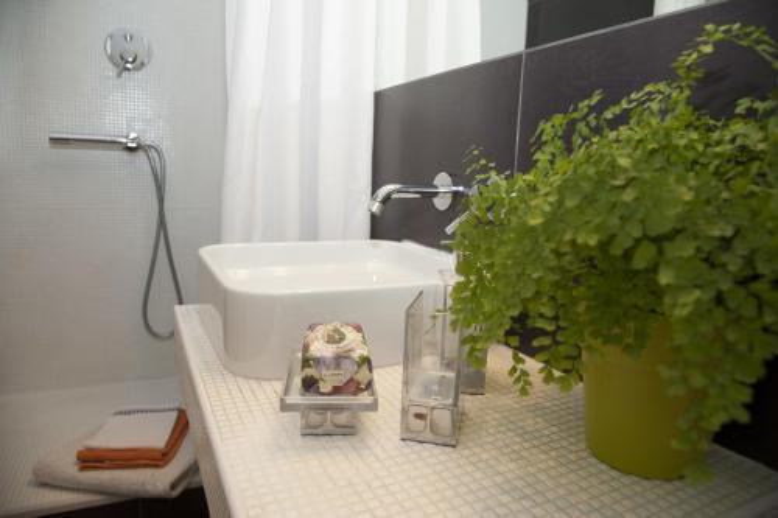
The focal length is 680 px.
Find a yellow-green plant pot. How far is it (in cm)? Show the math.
Location: (634, 411)
Edges: (620, 350), (646, 476)
Size in pixels = √((646 - 620)² + (476 - 350)²) = 129 px
True size ≈ 14.5 cm
Distance = focal length × true size / size in pixels = 680 × 14.5 / 129 = 76.4 cm
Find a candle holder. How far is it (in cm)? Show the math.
Location: (431, 371)
Edges: (430, 442), (444, 276)
Size in pixels = √((444 - 430)² + (442 - 276)²) = 167 px
True size ≈ 21.6 cm
Distance = focal length × true size / size in pixels = 680 × 21.6 / 167 = 88.0 cm
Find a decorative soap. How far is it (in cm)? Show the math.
Location: (335, 360)
Edges: (324, 324), (347, 394)
Size in pixels = √((347 - 324)² + (394 - 324)²) = 74 px
True size ≈ 9.3 cm
Distance = focal length × true size / size in pixels = 680 × 9.3 / 74 = 85.5 cm
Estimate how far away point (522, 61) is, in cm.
112.2
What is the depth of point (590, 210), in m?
0.659
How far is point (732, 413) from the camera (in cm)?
58.9
